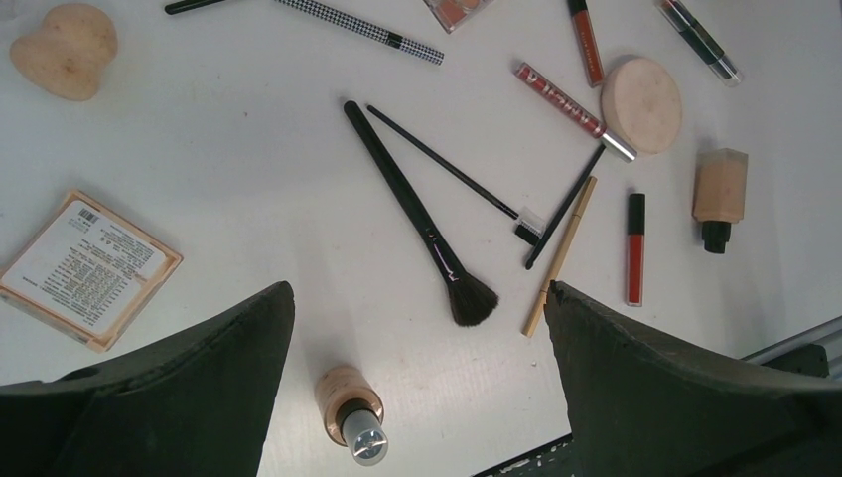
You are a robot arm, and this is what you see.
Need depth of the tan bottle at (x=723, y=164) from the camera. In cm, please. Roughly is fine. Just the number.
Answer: 40
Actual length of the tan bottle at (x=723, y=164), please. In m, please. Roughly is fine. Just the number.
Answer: 0.10
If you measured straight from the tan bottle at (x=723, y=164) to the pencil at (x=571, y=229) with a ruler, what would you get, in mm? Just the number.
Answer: 172
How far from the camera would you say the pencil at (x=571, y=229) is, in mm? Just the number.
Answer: 370
